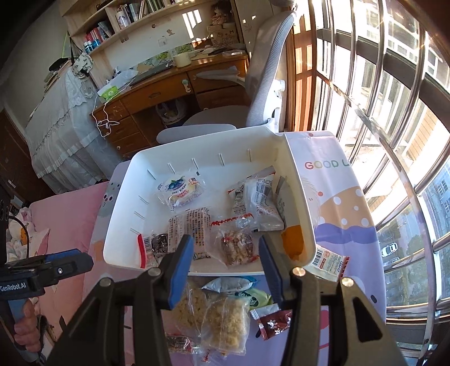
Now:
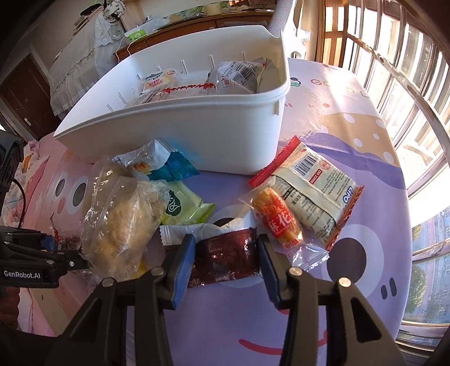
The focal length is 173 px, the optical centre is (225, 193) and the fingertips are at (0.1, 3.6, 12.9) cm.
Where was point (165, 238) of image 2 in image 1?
[255, 316]
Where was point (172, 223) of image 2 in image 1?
[255, 308]
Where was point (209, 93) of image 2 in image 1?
[250, 224]
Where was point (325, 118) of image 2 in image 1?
[321, 209]
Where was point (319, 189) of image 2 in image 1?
[325, 269]
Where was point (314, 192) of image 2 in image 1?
[323, 273]
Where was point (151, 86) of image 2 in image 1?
[179, 198]
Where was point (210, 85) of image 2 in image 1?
[249, 215]
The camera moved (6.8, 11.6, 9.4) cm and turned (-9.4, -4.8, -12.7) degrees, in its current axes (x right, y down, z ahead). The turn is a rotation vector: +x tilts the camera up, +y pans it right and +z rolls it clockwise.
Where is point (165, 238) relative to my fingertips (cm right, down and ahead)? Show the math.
Same point in image 1: (255, 316)
Lens distortion: large, but it has little effect on this depth
With the camera's turn undone = (255, 316) rotated by (9.4, 4.8, 12.7) degrees = (244, 283)
Shift in x = 244 - 165 = 79 px
Pixels from centre = 244 - 225 = 19 px
Depth = (focal length · move right - pixels from centre · move ahead) / shift = (173 · 6.8 - 19 · 9.4) / 79 = (1176.4 - 178.6) / 79 = 997.8 / 79 = 12.6 cm
Right of the camera ≈ -4.7 cm
Down from the camera ≈ 3.5 cm
From the fingertips = (right, down, depth) - fingertips = (-4.7, 3.5, 12.6) - (0.1, 3.6, 12.9) = (-4.8, -0.1, -0.3) cm
Would the fingertips close on that exact spot? maybe
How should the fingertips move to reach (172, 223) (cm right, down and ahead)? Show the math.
Same point in image 1: (255, 308)
Lens distortion: large, but it has little effect on this depth
With the camera's turn undone = (255, 308) rotated by (9.4, 4.8, 12.7) degrees = (245, 277)
Shift in x = 245 - 172 = 73 px
Pixels from centre = 245 - 225 = 20 px
Depth = (focal length · move right - pixels from centre · move ahead) / shift = (173 · 6.8 - 20 · 9.4) / 73 = (1176.4 - 188) / 73 = 988.4 / 73 = 13.5 cm
Right of the camera ≈ -4.4 cm
Down from the camera ≈ 2.4 cm
From the fingertips = (right, down, depth) - fingertips = (-4.4, 2.4, 13.5) - (0.1, 3.6, 12.9) = (-4.5, -1.2, 0.6) cm
Would the fingertips close on that exact spot? maybe
